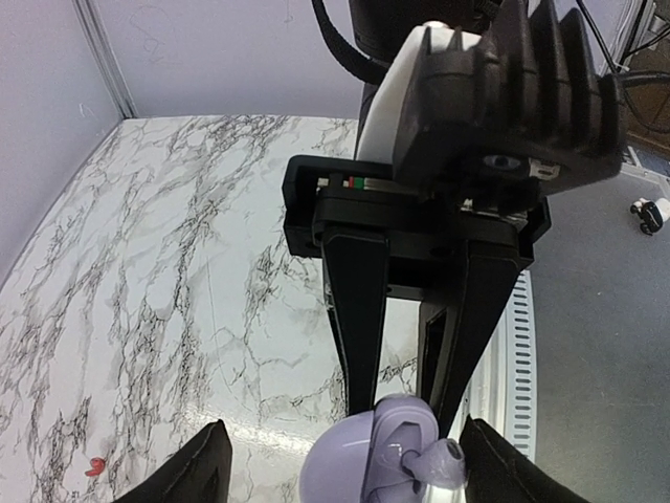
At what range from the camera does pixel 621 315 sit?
374mm

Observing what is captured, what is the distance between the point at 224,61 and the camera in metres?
0.599

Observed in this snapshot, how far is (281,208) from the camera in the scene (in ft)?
1.606

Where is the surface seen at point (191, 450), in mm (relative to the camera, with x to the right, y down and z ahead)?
(-37, 47, 73)

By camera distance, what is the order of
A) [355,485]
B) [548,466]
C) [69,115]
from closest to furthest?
[355,485]
[548,466]
[69,115]

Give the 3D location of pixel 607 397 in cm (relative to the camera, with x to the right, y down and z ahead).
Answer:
(31.8, 16.5, 31.7)

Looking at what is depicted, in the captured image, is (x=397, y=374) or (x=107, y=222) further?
(x=107, y=222)

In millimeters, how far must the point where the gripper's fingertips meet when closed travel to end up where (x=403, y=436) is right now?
18

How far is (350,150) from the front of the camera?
556mm

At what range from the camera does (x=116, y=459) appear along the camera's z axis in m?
0.297

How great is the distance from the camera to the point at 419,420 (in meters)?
0.096

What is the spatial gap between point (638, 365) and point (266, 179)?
594 mm

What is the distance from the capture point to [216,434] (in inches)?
3.33

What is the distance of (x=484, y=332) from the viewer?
106mm

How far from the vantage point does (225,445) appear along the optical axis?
0.300 feet

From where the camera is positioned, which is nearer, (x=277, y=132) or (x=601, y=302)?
(x=601, y=302)

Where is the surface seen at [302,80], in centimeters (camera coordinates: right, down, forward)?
(-7.5, -33.9, 61.2)

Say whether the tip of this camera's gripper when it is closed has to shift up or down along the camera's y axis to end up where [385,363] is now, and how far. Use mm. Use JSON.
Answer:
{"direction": "down", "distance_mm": 57}

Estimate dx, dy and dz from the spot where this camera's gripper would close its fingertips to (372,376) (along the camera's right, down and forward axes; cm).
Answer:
(0.9, -1.6, 1.3)

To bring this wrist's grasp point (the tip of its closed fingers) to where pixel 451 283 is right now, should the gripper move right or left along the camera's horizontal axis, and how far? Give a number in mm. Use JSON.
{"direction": "right", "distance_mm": 38}

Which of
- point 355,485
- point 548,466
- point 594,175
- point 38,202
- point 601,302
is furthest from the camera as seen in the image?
point 38,202

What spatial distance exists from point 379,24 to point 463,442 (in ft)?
0.504

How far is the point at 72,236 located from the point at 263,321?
396 millimetres

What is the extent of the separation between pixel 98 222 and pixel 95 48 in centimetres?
42.8

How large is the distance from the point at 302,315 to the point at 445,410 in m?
0.301

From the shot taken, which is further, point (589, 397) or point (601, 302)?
point (601, 302)

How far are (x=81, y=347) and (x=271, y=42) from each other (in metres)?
0.586
